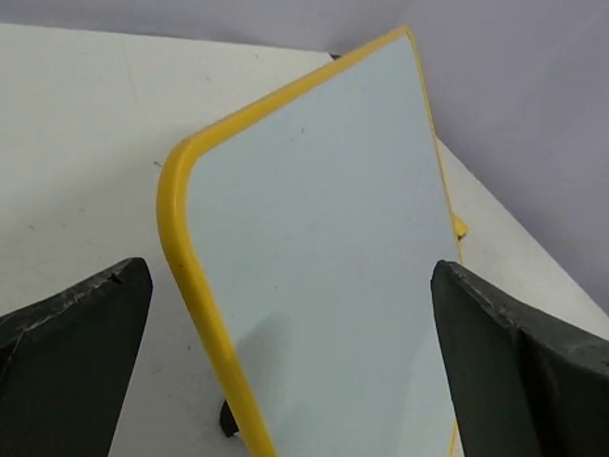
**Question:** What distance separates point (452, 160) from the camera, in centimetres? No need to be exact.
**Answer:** 86 centimetres.

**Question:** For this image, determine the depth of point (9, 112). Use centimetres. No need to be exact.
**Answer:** 37 centimetres.

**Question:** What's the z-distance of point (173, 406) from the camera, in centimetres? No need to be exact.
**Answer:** It's about 30 centimetres away.

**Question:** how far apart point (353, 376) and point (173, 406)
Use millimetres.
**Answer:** Estimated: 124 millimetres.

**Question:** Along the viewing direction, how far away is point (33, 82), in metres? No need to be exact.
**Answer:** I'd say 0.40 metres.

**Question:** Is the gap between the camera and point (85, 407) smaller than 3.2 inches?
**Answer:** no

